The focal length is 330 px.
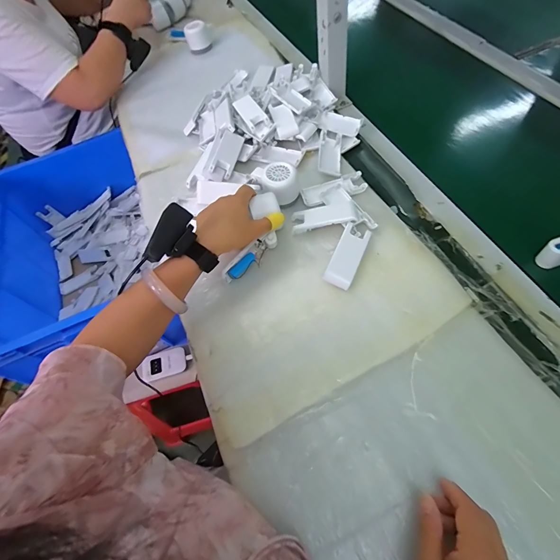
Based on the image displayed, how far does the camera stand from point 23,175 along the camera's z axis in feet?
2.664

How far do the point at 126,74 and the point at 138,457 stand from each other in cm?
87.9

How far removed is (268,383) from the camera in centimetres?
40.4

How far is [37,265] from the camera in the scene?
0.811m

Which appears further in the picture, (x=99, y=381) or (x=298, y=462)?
(x=298, y=462)

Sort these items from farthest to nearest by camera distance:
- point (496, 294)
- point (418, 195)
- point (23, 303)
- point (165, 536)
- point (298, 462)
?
1. point (23, 303)
2. point (418, 195)
3. point (496, 294)
4. point (298, 462)
5. point (165, 536)

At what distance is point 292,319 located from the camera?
44.4cm

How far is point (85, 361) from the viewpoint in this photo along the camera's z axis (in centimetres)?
33.1

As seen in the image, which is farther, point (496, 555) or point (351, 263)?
point (351, 263)

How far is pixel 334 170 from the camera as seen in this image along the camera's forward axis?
22.01 inches

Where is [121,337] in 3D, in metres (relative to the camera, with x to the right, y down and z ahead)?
(-0.185, 0.067, 0.383)

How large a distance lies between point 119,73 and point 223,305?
0.660m

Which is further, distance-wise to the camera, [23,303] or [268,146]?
[23,303]

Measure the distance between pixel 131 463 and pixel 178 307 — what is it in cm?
18.4

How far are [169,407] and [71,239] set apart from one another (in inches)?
23.84

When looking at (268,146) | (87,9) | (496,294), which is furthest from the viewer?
(87,9)

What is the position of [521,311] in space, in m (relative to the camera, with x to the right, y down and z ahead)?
(0.301, 0.040, 0.409)

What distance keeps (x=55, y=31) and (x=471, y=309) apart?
1.041m

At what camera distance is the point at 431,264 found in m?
0.457

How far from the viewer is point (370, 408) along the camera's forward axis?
0.378 meters

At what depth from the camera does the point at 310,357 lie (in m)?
0.412

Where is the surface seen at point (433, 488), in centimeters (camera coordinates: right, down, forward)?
(15.3, 20.8, 32.6)

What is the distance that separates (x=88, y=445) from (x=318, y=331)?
0.274 m
